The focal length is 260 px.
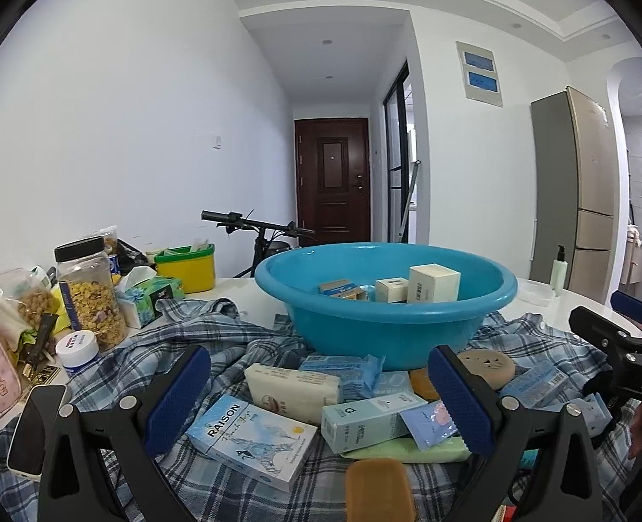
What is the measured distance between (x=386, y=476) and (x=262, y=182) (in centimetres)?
244.6

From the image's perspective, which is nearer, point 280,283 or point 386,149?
point 280,283

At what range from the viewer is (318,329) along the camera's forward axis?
259 mm

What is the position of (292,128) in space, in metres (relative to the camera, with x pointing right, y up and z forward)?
(-0.457, 2.115, 3.791)

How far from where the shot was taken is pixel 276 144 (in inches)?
109.69

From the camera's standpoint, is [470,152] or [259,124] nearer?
[470,152]

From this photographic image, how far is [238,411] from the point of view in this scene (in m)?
0.182

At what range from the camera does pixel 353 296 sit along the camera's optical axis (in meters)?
0.387

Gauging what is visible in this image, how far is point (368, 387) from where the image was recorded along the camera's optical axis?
19.4 cm

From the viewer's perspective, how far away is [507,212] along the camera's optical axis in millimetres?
1526

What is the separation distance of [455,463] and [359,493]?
0.272ft

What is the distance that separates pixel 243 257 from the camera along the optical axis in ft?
6.013

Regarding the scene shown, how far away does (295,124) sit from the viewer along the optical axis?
3929mm

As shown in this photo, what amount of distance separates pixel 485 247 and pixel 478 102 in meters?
1.054

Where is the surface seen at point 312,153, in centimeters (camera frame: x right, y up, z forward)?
(-13.8, 177.2, 406.3)

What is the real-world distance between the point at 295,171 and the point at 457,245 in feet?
10.141

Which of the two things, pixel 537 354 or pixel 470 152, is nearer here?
pixel 537 354

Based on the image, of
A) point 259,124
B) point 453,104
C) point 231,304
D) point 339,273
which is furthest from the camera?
point 259,124

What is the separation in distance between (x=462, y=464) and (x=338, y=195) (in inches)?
169.46

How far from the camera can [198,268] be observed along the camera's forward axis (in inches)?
20.53

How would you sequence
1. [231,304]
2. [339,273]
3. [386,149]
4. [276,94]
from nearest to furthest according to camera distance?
1. [231,304]
2. [339,273]
3. [276,94]
4. [386,149]

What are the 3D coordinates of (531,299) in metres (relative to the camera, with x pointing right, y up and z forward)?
(0.457, -0.079, 0.426)

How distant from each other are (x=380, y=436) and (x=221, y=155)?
1.605 meters
